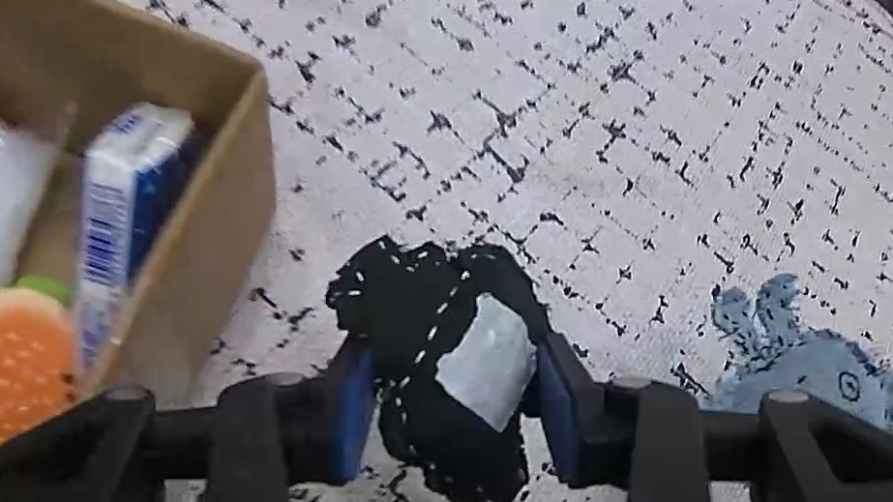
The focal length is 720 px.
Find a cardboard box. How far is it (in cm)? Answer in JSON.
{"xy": [88, 58], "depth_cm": 20.0}
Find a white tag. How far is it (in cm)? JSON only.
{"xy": [486, 372], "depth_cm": 13.2}
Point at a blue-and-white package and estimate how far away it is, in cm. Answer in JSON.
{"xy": [136, 172], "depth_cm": 16.3}
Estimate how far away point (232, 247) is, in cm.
20.4
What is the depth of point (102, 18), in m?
0.187
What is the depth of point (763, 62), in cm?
39.9
